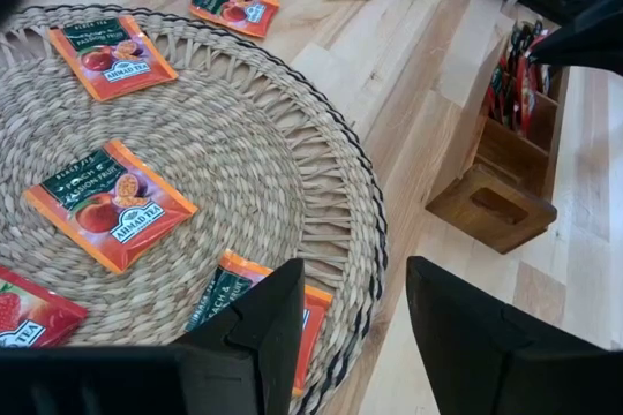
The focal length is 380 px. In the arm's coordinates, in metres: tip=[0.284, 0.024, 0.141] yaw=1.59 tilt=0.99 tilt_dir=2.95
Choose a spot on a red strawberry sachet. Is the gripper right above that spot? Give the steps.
Red strawberry sachet: pixel (10, 315)
Spot straight below the gripper: (272, 370)
Offset right in the image ≈ -0.137 m
Offset up in the image ≈ 0.017 m
Image right, in the arm's axes = (cos(yaw), sin(yaw)) = (cos(1.59), sin(1.59)) = (-0.019, 1.000)
Image up, in the arm's axes = (-sin(yaw), cos(yaw)) = (-1.000, -0.019)
Move = offset right · image right + offset up · image up = -0.137 · (-0.019, 1.000) + 0.017 · (-1.000, -0.019) = (-0.014, -0.137) m
Goal = tip + move = (0.284, 0.024) + (-0.014, -0.137) = (0.270, -0.113) m
Distance to move = √((-0.014)² + (-0.137)²) = 0.138 m
Lined up (within 0.02 m)? 0.138 ≥ 0.02, so no
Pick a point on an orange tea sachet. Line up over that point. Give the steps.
Orange tea sachet: pixel (105, 200)
Spot straight below the gripper: (272, 370)
Offset right in the image ≈ -0.113 m
Offset up in the image ≈ 0.089 m
Image right, in the arm's axes = (cos(yaw), sin(yaw)) = (cos(1.59), sin(1.59)) = (-0.019, 1.000)
Image up, in the arm's axes = (-sin(yaw), cos(yaw)) = (-1.000, -0.019)
Move = offset right · image right + offset up · image up = -0.113 · (-0.019, 1.000) + 0.089 · (-1.000, -0.019) = (-0.087, -0.115) m
Goal = tip + move = (0.284, 0.024) + (-0.087, -0.115) = (0.197, -0.091) m
Distance to move = √((-0.087)² + (-0.115)²) = 0.144 m
Lined up to begin with (within 0.02 m)? 0.144 ≥ 0.02, so no
